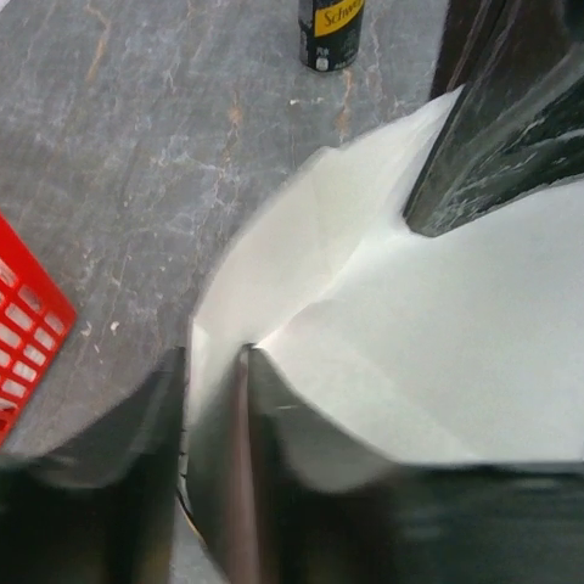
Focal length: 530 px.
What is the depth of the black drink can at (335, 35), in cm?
46.6
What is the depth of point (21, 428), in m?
0.427
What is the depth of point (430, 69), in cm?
48.6
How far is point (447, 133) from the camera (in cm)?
10.1
